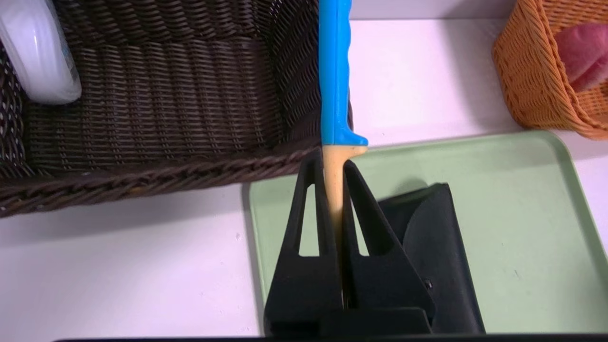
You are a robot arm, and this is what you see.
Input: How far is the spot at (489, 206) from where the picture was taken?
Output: 339 mm
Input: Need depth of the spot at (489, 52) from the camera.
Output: 396 mm
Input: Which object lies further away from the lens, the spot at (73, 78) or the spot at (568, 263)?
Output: the spot at (568, 263)
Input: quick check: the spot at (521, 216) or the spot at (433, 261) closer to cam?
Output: the spot at (433, 261)
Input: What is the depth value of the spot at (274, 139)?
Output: 307 mm
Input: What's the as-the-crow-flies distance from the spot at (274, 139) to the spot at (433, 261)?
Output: 188 mm
